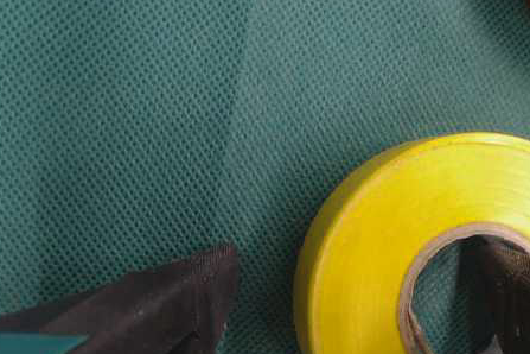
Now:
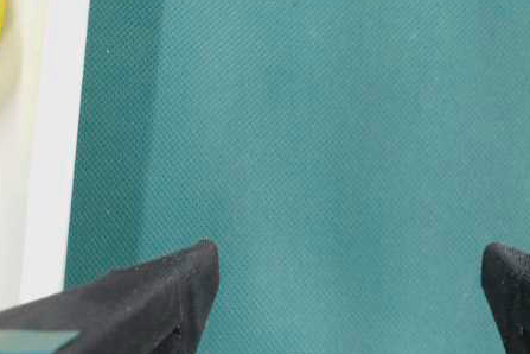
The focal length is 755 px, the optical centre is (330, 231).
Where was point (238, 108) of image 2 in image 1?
out of view
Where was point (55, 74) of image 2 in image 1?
out of view
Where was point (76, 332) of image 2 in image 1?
on the gripper
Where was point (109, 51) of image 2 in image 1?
out of view
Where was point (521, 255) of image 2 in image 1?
on the gripper
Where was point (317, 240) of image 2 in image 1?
out of view
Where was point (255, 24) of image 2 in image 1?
out of view
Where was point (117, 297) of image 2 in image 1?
on the gripper
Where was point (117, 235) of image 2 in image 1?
out of view
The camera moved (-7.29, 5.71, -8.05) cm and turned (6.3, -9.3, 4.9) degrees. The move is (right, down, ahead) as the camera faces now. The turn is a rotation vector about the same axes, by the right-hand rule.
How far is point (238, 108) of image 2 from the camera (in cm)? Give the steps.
In image 1: out of view, so can't triangulate
Estimated depth ≈ 23.5 cm
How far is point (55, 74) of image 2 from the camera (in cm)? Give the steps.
In image 1: out of view, so can't triangulate
Estimated depth ≈ 19.3 cm
